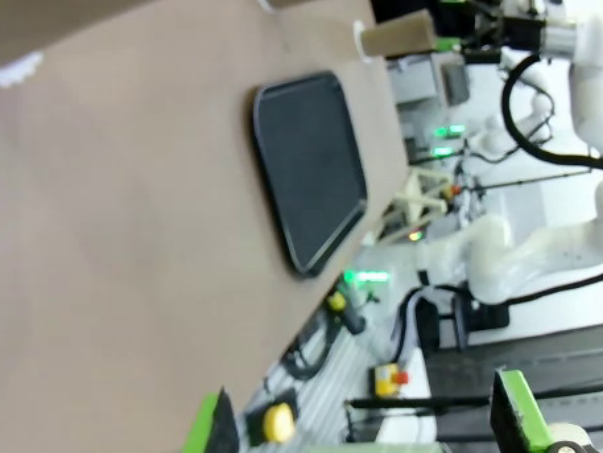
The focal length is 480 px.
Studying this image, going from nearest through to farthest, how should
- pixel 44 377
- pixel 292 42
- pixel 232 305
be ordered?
pixel 44 377
pixel 232 305
pixel 292 42

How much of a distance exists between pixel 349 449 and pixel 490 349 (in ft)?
11.652

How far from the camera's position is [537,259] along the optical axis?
958mm

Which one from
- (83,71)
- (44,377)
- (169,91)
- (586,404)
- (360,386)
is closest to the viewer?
(44,377)

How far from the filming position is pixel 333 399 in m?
1.029

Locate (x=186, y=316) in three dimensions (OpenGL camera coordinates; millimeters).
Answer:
(-107, -83, -434)

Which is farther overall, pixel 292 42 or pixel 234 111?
pixel 292 42

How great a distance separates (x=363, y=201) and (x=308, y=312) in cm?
29.6

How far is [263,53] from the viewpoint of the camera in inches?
24.09

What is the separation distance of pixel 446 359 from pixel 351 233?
315.3 cm

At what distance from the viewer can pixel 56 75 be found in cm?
32.0

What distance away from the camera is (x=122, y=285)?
0.369 meters

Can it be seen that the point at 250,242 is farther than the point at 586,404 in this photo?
No

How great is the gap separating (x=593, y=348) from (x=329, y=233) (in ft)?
13.383

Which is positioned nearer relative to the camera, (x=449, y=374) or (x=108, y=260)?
(x=108, y=260)

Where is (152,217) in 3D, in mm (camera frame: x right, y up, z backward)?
(-131, 8, -409)

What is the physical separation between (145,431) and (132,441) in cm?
1.7

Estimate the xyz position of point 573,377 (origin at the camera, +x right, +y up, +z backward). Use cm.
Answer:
(233.1, -131.5, -355.5)

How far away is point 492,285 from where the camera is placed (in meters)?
1.009

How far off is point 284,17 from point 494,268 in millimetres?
690

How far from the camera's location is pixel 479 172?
2927 mm

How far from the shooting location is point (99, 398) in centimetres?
33.1

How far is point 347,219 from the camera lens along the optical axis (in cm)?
81.2
